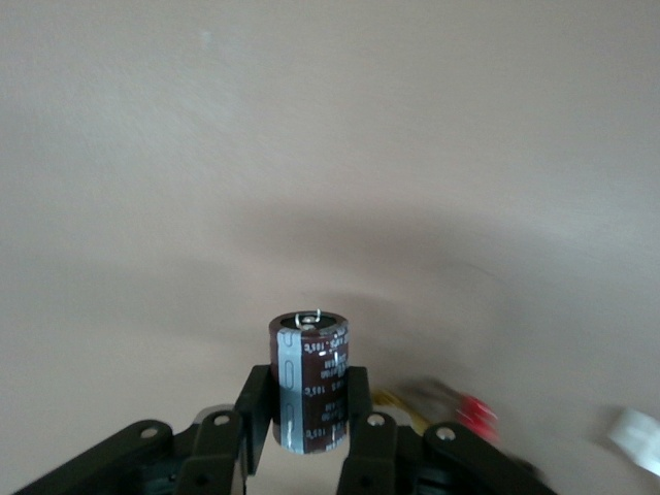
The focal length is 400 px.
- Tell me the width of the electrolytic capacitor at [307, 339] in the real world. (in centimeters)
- The electrolytic capacitor at [307, 339]: about 2.5 centimeters.
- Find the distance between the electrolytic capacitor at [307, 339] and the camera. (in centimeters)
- Close to 14.2 centimeters.
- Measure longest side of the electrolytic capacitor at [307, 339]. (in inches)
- 2.0 inches, roughly.
